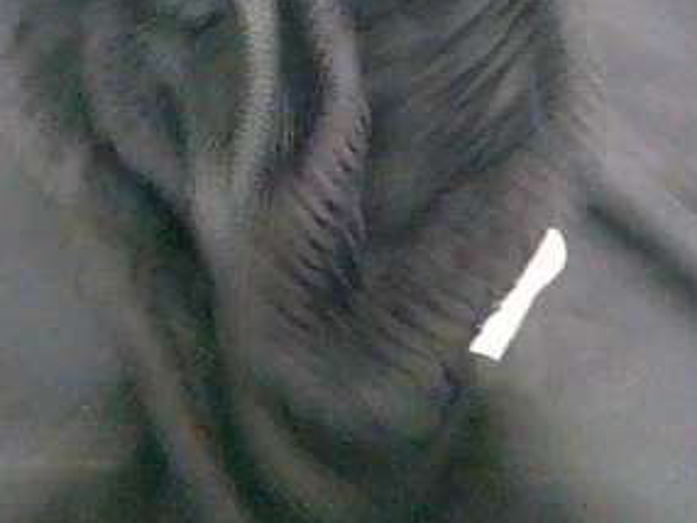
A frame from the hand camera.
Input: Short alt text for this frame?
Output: Blurry close-up of dark gathered fabric
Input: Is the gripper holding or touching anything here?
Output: I can't make out a gripper in this frame, so I can't tell whether it's holding anything.
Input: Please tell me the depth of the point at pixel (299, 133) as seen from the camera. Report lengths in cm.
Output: 13.8 centimeters
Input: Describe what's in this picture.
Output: A blurry close-up of dark grey, wrinkled fabric-like material with ridged folds, plus a small bright white elongated shape on the right, against a grey background.
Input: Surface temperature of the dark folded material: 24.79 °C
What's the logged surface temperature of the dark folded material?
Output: 24.79 °C
